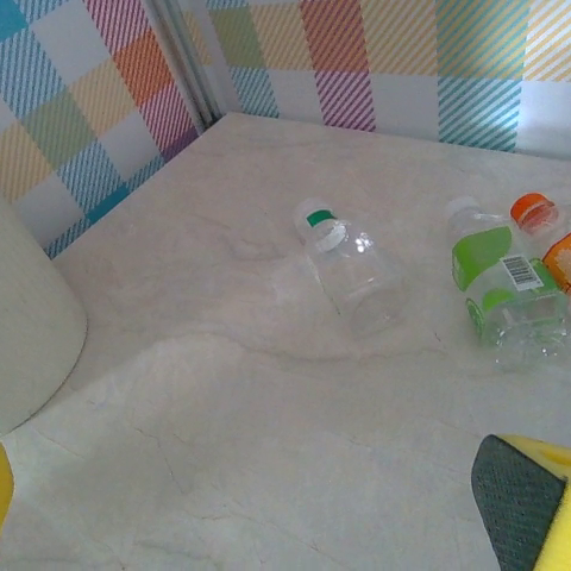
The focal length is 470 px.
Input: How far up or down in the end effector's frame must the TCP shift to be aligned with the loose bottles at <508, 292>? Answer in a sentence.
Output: The TCP, moving up or down in gripper coordinates to center on the loose bottles at <508, 292>, needs to go 7.7 centimetres down.
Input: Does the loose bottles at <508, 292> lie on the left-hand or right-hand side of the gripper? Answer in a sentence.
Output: Horizontally, the loose bottles at <508, 292> is offset from the gripper to the right.
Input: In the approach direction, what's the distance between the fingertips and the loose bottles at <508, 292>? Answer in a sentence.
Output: Depth-wise, along the approach, the loose bottles at <508, 292> lies in front of the fingers by 22.8 centimetres.
